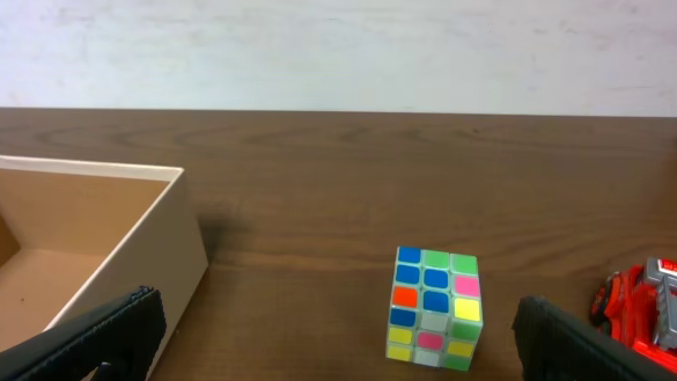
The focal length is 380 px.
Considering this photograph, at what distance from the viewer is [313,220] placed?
0.387 m

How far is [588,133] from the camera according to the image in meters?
0.556

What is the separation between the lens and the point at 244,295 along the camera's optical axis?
30.8 cm

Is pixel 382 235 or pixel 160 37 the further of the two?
pixel 160 37

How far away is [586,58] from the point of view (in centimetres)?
55.3

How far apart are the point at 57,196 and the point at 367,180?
301mm

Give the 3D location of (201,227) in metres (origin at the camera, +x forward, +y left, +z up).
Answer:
(0.376, 0.137, -0.037)

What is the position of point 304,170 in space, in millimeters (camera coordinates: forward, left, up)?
(464, 41, 24)

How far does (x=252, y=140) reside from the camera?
52.5cm

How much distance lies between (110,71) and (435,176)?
20.35 inches

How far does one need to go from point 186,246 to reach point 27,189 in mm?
137

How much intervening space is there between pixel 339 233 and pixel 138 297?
28.6cm

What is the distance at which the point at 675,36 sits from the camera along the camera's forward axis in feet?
1.755

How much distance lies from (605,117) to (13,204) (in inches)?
30.47

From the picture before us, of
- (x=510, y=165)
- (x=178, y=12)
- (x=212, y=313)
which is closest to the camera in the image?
(x=212, y=313)

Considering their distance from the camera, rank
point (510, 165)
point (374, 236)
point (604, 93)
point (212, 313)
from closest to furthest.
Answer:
point (212, 313)
point (374, 236)
point (510, 165)
point (604, 93)

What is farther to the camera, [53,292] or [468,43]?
[468,43]

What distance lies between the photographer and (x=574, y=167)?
0.478 metres

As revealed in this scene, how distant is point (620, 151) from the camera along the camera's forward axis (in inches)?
20.24

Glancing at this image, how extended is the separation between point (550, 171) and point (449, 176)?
0.130 metres

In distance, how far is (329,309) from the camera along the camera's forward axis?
0.298m

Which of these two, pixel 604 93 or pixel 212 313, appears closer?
pixel 212 313

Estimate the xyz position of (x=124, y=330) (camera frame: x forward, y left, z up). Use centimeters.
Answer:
(8.2, 4.7, -3.1)
